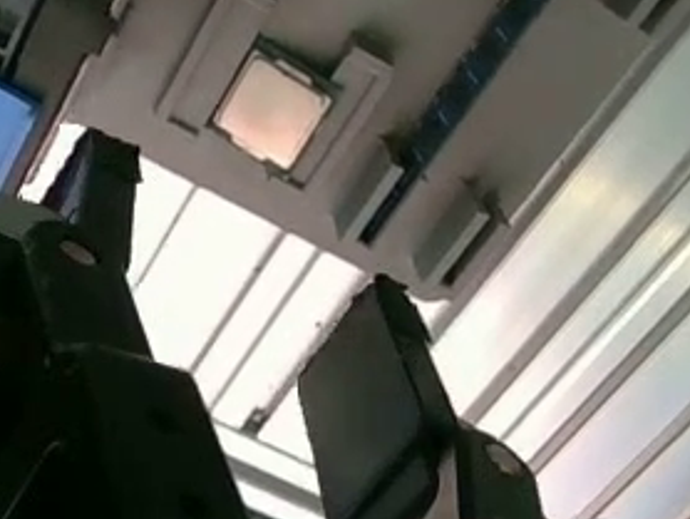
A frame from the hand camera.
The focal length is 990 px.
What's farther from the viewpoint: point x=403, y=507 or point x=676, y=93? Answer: Point x=676, y=93
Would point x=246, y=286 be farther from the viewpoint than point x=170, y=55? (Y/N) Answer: Y
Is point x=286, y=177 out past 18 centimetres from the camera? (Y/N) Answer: Y
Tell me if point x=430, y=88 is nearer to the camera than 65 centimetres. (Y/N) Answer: Y
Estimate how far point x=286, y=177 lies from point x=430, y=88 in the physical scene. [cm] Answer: Around 6 centimetres
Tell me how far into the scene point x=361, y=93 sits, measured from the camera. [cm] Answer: Around 35 centimetres
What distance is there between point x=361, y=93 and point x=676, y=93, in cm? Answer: Around 12 centimetres
